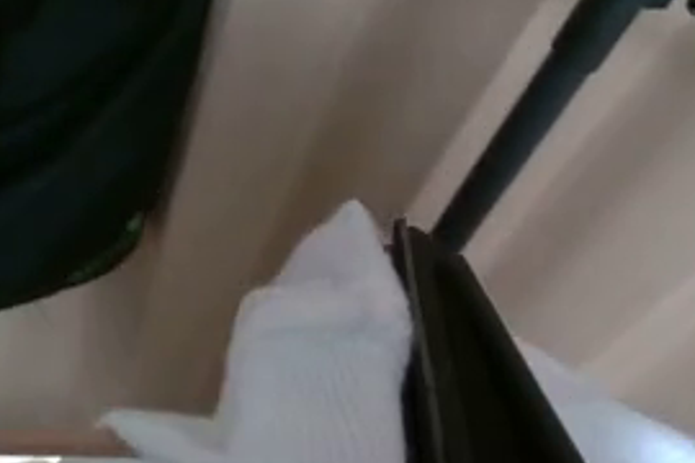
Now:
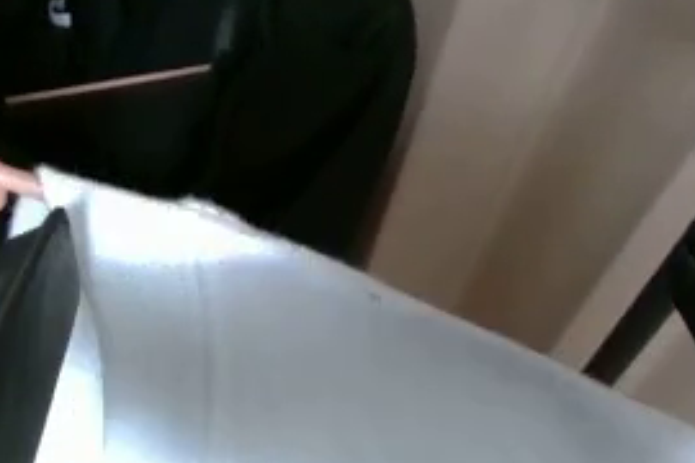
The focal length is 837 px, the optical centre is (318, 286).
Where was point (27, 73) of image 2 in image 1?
out of view
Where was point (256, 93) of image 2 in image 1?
[26, 9]
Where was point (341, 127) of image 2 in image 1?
[127, 49]
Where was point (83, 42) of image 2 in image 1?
out of view
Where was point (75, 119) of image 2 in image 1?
out of view
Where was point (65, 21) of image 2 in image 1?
out of view
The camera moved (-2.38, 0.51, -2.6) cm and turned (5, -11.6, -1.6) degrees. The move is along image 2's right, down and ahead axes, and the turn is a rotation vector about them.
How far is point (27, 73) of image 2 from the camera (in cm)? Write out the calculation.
Match in image 1: out of view, so can't triangulate
Depth ≈ 50.9 cm
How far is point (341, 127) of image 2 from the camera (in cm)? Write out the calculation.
Match in image 1: (127, 49)
Lens distortion: small
Corrected for the turn = (127, 49) rotated by (-5, 11.6, 1.6) degrees = (307, 128)
Disparity in x = 307 - 341 = -34 px
Pixels from centre = 307 - 318 = -11 px
Depth = (focal length × move right - pixels from centre × move ahead) / disparity = (837 × (-2.38) - (-11) × (-2.6)) / (-34) = (-1992.06 - 28.6) / (-34) = -2020.66 / (-34) = 59.4 cm
